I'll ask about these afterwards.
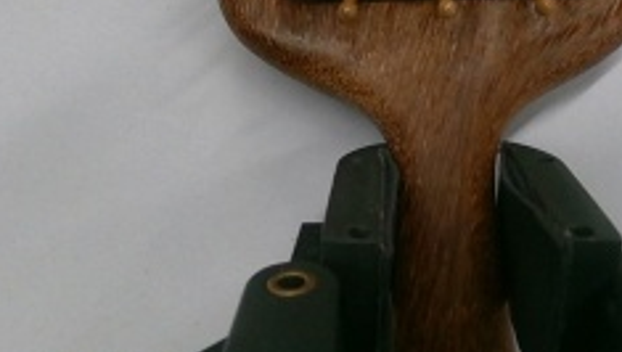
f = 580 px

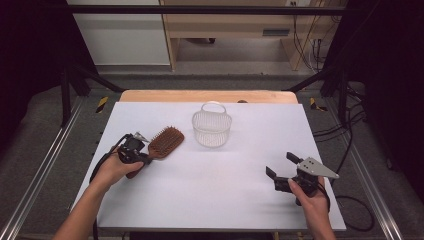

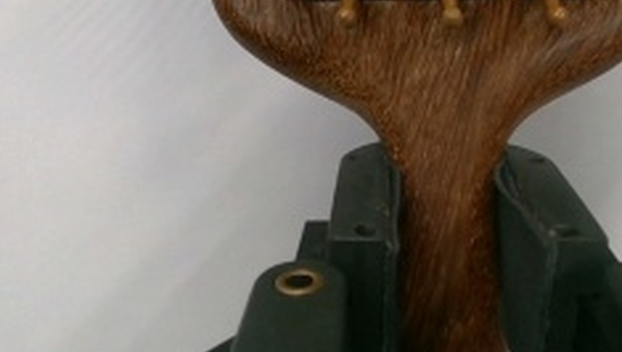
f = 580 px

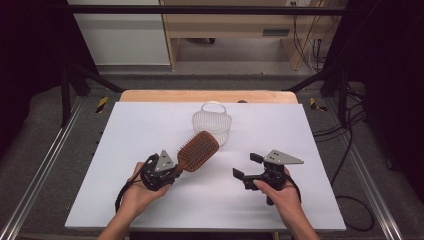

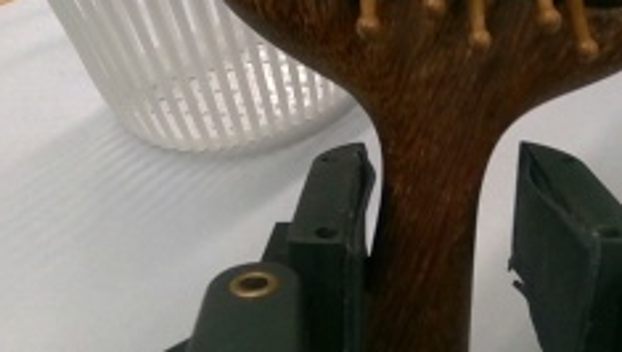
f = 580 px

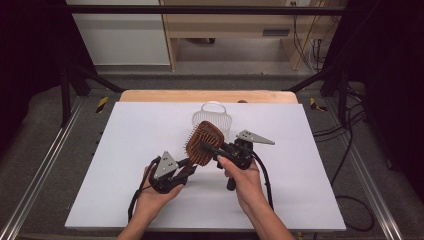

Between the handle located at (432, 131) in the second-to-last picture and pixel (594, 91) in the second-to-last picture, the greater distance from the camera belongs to pixel (594, 91) in the second-to-last picture.
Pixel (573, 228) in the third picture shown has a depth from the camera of 6.9 centimetres.
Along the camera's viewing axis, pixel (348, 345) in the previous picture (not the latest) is 7.5 centimetres out.
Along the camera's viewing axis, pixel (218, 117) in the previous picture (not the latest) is 23.3 centimetres out.
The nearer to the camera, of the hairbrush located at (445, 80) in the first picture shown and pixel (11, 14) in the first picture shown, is the hairbrush located at (445, 80) in the first picture shown.
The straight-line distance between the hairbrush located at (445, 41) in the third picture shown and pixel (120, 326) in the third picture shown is 12.6 centimetres.
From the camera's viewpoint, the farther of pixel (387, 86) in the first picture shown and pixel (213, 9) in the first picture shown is pixel (213, 9) in the first picture shown.
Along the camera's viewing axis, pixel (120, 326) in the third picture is 16.8 centimetres out.
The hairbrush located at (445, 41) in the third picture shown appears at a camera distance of 8.7 centimetres.
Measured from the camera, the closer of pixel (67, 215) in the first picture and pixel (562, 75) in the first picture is pixel (562, 75) in the first picture.
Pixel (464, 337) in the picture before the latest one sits 8.6 centimetres from the camera.
